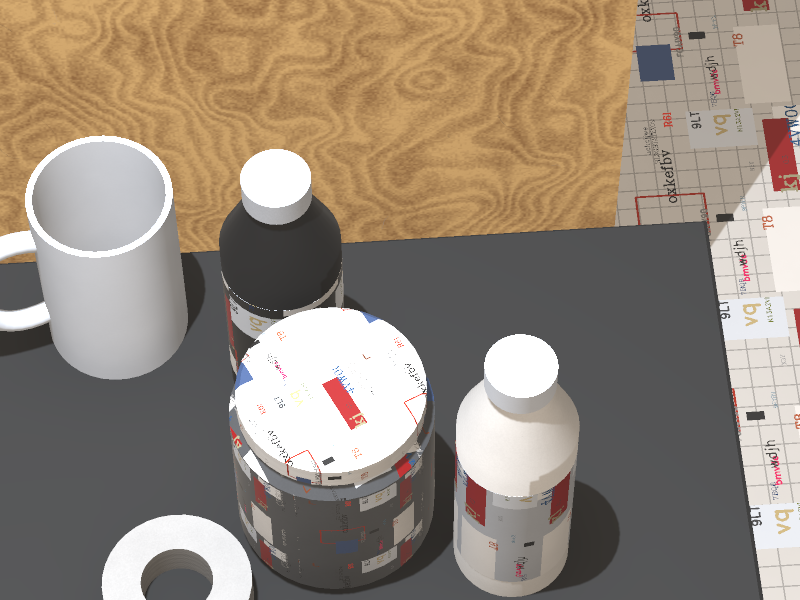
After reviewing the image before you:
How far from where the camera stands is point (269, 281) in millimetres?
1265

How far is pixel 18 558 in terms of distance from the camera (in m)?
1.322

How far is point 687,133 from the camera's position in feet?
7.481

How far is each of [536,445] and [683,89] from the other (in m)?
1.129

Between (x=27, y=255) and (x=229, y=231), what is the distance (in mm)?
659

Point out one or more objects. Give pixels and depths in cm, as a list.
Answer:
- jar [333, 448]: 122.7 cm

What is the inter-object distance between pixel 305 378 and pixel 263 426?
0.095 ft

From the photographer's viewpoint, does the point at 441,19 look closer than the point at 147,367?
No

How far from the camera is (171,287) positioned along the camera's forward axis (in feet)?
4.386

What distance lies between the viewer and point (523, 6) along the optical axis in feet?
5.651

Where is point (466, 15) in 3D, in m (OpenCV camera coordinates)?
(0.039, -0.167, 1.726)

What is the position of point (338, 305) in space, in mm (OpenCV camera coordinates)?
(-27, 2, 1309)

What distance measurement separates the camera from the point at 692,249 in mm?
1408

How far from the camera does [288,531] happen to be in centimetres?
126.9

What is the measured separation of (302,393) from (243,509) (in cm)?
8.2

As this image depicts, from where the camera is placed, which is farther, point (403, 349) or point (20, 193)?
point (20, 193)

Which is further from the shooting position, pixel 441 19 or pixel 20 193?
pixel 20 193

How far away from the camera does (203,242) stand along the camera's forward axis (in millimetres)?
1910
